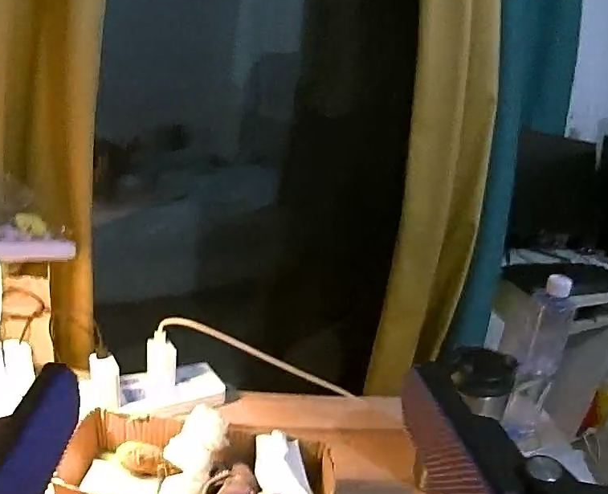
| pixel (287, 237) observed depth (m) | 1.192 |
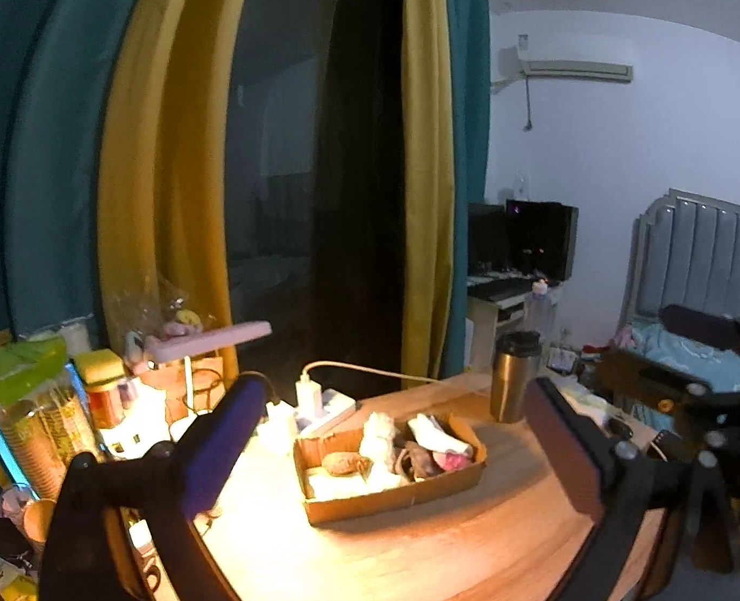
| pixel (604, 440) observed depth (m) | 0.069 |
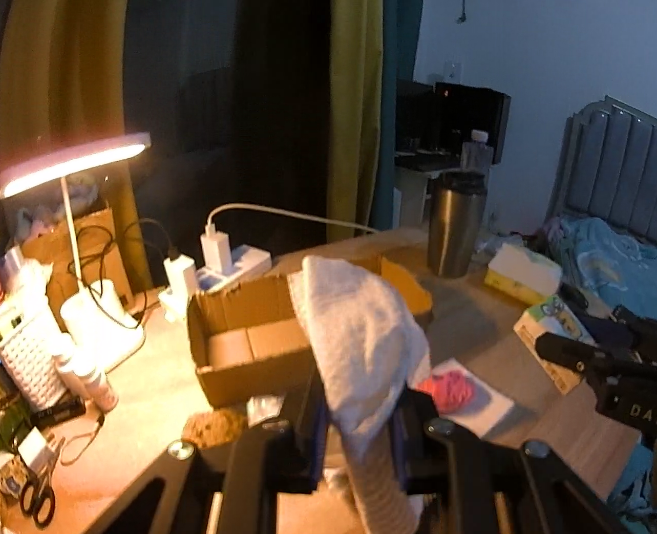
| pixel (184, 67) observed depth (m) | 0.669 |
